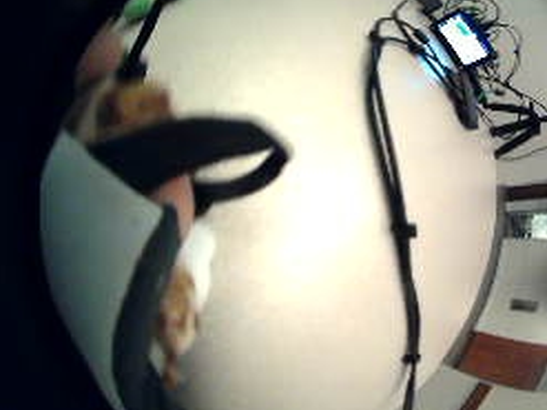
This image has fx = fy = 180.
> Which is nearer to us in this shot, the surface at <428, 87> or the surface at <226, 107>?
the surface at <226, 107>
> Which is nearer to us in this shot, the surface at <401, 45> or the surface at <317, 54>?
the surface at <317, 54>
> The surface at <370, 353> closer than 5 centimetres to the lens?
no
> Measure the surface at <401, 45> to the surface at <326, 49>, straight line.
12 centimetres
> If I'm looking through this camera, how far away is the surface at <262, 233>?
8 centimetres
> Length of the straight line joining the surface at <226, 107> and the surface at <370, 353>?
19 centimetres
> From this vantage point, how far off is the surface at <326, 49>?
9 centimetres
